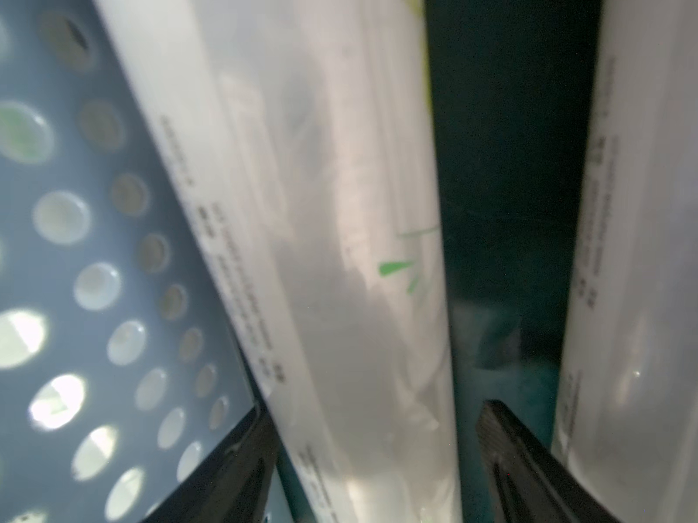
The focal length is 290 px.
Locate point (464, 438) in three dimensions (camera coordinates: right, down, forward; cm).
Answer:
(5.0, 7.0, 12.3)

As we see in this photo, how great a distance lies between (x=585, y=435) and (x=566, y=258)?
43 millimetres

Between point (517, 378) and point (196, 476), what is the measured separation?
10.2cm

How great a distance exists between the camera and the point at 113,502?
2.69 inches

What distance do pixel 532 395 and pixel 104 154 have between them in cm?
14.5

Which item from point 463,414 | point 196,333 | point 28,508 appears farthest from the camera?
point 463,414

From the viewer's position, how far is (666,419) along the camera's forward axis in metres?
0.050

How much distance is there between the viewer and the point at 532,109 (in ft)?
0.227

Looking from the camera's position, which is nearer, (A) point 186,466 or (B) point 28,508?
(B) point 28,508

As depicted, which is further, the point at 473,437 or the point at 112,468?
the point at 473,437

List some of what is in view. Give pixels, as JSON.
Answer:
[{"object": "white roll", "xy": [330, 226]}]

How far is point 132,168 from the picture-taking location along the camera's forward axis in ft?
0.242

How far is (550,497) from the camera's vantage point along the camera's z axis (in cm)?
5.8

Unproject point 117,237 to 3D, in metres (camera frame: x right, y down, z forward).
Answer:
(-0.052, -0.005, 0.070)

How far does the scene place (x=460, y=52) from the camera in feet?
0.224

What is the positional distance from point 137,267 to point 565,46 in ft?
0.365

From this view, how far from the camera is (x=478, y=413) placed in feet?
0.378

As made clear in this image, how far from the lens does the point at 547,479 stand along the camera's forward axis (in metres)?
0.062
